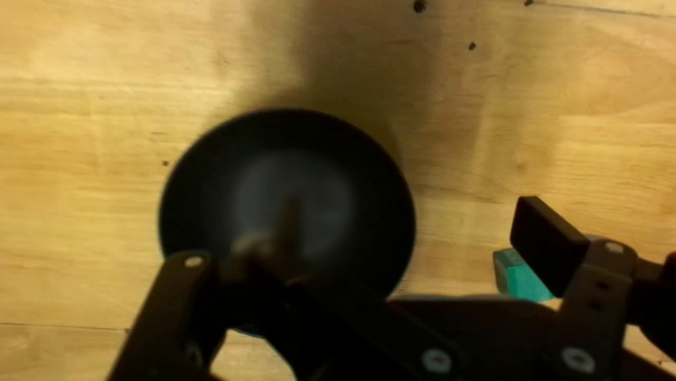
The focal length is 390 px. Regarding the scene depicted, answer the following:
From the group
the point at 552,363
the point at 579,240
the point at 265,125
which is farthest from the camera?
the point at 265,125

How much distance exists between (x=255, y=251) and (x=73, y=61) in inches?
10.34

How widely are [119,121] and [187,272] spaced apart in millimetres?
244

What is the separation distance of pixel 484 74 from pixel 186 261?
0.270 m

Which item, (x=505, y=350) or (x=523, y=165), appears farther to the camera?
(x=523, y=165)

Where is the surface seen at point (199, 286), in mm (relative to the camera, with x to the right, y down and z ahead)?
(-35, 23, 96)

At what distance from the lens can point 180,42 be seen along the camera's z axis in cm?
27.9

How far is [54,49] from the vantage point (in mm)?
278

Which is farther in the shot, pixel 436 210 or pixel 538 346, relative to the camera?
pixel 436 210

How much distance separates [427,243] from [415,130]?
101mm

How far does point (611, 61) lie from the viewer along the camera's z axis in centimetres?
29.8

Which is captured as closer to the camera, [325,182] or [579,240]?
[579,240]

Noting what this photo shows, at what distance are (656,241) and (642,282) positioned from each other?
0.307m

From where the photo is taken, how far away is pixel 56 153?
301 mm

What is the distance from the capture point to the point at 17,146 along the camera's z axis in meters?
0.299

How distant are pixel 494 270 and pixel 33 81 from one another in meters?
0.402

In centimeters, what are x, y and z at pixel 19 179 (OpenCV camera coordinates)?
(-25.4, -1.0, 30.7)

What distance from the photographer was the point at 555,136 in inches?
12.41

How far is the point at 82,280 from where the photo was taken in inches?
13.33

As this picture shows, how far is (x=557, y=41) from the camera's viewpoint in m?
0.292

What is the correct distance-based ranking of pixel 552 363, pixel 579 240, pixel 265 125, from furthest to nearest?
1. pixel 265 125
2. pixel 579 240
3. pixel 552 363

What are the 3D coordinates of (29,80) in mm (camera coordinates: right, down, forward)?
(-228, -82, 284)

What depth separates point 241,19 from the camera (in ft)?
0.905
